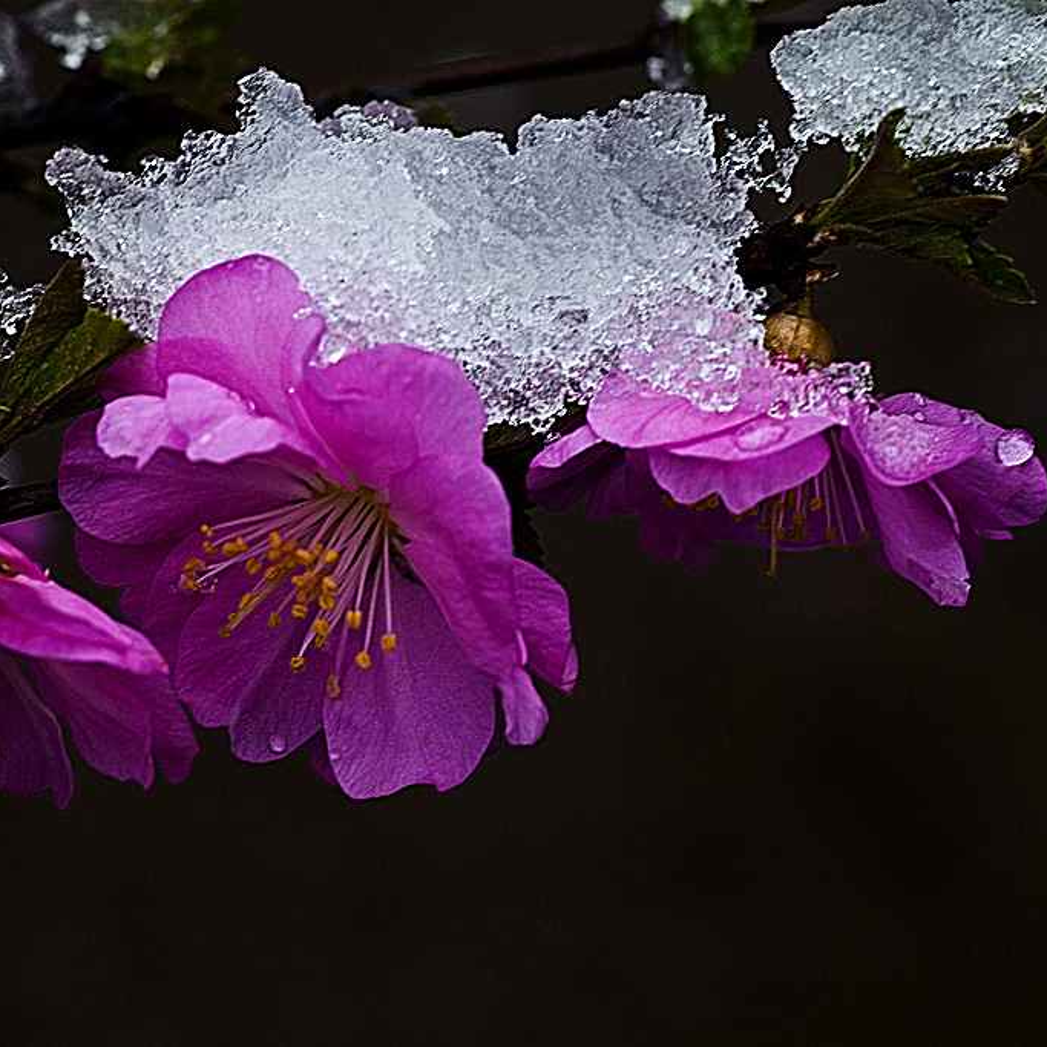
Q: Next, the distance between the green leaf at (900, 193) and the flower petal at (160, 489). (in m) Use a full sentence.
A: Taking depth into account, the green leaf at (900, 193) and the flower petal at (160, 489) are 0.049 m apart.
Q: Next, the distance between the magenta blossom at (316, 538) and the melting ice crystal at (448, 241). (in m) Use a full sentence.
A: Taking depth into account, the magenta blossom at (316, 538) and the melting ice crystal at (448, 241) are 0.021 m apart.
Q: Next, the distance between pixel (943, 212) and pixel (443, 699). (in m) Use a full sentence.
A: Taking depth into account, pixel (943, 212) and pixel (443, 699) are 0.043 m apart.
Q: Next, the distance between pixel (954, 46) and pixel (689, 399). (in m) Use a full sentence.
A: Taking depth into account, pixel (954, 46) and pixel (689, 399) are 0.031 m apart.
